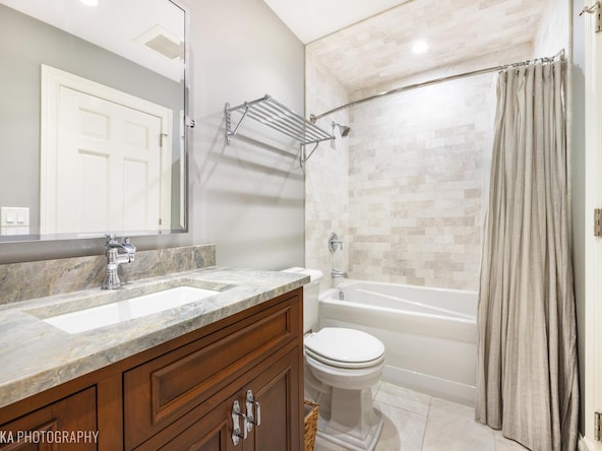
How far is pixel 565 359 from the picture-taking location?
1.39 metres

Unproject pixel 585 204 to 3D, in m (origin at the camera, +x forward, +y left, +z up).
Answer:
(1.27, -1.25, 0.09)

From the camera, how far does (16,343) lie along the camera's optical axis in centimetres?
49

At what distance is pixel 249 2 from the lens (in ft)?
5.53

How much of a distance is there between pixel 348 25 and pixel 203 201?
1.69 metres

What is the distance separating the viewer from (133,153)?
1108mm

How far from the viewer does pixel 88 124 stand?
0.96 metres

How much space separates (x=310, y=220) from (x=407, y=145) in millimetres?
1225

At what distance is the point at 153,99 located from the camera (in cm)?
117

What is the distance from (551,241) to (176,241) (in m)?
1.83

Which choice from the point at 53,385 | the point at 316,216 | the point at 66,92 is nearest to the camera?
the point at 53,385

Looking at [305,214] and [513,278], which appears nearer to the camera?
[513,278]

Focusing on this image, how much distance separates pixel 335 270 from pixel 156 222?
181cm

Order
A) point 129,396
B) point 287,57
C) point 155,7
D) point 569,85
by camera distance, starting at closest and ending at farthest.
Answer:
point 129,396
point 155,7
point 569,85
point 287,57

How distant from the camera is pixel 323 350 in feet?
4.96

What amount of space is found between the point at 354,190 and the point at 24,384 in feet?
9.24

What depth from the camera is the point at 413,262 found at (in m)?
2.64

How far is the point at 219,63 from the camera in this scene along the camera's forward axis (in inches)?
58.0

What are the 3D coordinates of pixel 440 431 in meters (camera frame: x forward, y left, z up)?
(1.57, -0.77, -1.14)

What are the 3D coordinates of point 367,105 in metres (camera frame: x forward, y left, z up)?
(2.88, -0.67, 1.23)

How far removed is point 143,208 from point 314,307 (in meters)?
1.22

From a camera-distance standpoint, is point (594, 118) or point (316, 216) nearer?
point (594, 118)

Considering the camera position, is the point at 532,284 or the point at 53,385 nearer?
the point at 53,385
